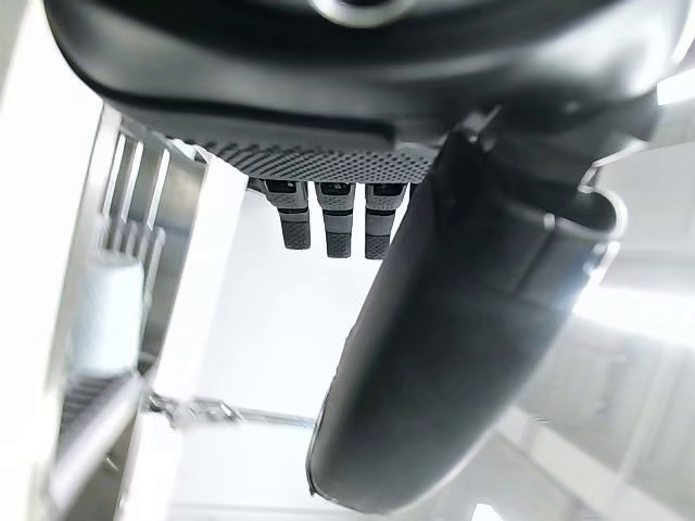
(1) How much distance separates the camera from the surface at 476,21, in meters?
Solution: 0.036
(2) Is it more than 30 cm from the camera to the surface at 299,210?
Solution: no
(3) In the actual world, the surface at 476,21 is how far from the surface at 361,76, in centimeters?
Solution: 1.4
